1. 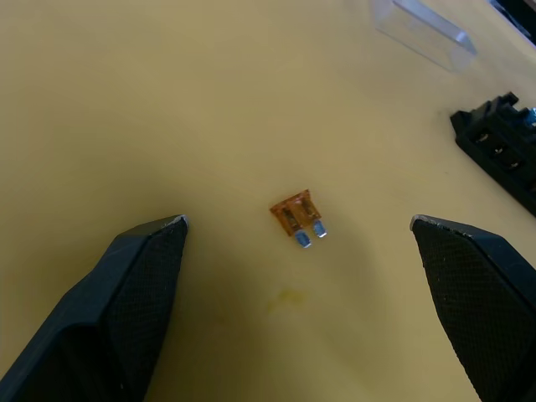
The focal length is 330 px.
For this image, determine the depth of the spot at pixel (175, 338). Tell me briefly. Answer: That's 86mm.
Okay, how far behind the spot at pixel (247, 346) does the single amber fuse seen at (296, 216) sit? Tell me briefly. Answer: Roughly 26mm farther from the camera.
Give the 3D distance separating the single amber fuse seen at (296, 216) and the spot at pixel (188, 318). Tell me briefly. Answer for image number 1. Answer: About 50mm, straight-line.
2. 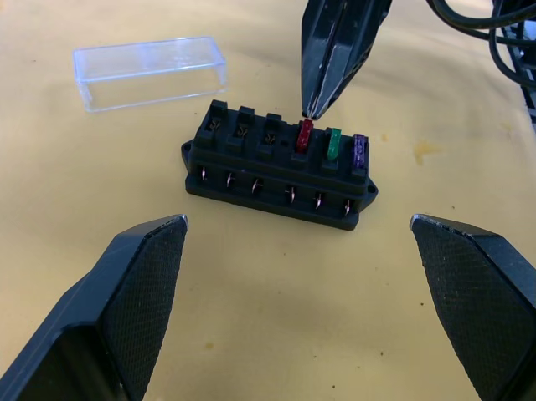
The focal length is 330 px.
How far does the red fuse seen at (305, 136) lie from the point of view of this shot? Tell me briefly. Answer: Its depth is about 175mm.
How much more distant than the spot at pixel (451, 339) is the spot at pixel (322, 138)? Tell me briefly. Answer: The gap is 103mm.
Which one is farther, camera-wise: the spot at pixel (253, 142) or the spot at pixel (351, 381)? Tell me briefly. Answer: The spot at pixel (253, 142) is further.
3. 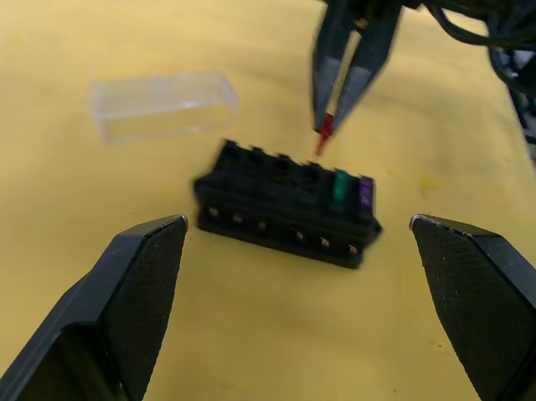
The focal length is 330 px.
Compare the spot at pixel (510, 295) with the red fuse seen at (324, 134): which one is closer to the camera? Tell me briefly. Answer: The spot at pixel (510, 295), by the look of it.
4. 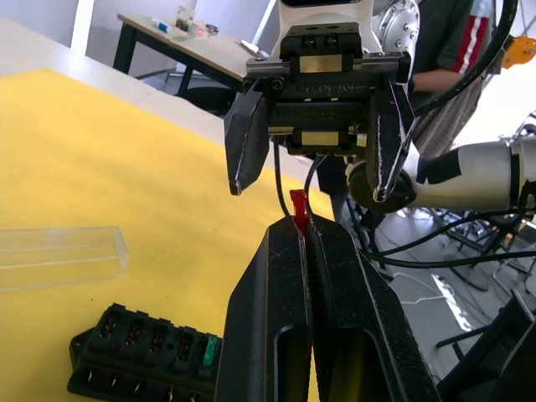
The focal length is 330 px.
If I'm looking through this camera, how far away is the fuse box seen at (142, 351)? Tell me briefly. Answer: Maybe 188mm.
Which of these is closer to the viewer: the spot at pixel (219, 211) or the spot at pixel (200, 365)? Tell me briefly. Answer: I'd say the spot at pixel (200, 365).
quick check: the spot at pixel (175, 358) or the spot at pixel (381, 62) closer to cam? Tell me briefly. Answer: The spot at pixel (381, 62) is nearer the lens.
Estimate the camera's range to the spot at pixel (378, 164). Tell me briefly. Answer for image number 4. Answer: 117mm.
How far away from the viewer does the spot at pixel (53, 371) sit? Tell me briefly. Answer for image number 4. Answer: Around 184mm.
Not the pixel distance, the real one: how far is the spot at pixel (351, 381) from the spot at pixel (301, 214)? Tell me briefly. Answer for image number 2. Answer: 84mm
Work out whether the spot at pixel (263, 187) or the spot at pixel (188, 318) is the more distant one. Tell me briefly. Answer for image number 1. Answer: Farther: the spot at pixel (263, 187)
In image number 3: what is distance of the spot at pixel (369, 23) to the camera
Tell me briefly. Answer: Estimated at 158mm.
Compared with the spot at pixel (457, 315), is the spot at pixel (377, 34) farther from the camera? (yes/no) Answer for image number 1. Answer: yes
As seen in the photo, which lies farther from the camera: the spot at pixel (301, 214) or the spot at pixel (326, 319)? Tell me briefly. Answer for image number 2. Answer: The spot at pixel (301, 214).
